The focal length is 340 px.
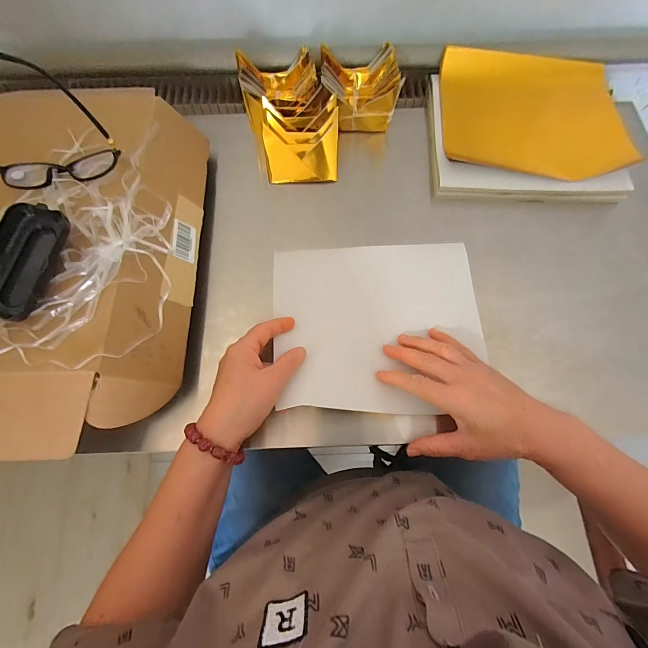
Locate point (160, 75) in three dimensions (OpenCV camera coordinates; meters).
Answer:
(-0.266, -0.404, 0.558)

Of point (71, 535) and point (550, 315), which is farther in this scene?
point (71, 535)

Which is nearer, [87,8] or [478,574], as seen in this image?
[478,574]

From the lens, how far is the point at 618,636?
20.8cm

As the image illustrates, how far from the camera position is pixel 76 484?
28.27 inches

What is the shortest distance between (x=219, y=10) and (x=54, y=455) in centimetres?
61.0

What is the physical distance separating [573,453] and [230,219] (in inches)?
18.43

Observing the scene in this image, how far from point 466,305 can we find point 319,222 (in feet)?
0.723

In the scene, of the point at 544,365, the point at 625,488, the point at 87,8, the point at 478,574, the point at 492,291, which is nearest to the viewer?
the point at 478,574

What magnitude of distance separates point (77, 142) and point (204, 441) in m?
0.371

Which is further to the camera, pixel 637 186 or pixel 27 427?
pixel 637 186

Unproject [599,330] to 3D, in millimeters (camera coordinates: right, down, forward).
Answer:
(324, 8, 404)

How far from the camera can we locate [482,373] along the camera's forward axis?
1.137 ft

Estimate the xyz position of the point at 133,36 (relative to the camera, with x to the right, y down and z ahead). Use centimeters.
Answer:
(-28.5, -42.9, 51.3)

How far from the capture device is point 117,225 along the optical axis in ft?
1.108

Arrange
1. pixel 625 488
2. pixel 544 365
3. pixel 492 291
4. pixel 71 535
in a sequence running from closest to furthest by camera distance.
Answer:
pixel 625 488 < pixel 544 365 < pixel 492 291 < pixel 71 535

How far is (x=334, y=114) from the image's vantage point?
465 millimetres

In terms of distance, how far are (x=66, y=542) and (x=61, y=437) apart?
567mm

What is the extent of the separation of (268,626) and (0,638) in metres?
0.615

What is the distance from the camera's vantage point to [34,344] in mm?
310

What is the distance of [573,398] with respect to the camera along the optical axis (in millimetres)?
379

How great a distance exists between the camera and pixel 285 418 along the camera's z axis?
42.3cm

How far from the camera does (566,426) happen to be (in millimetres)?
310
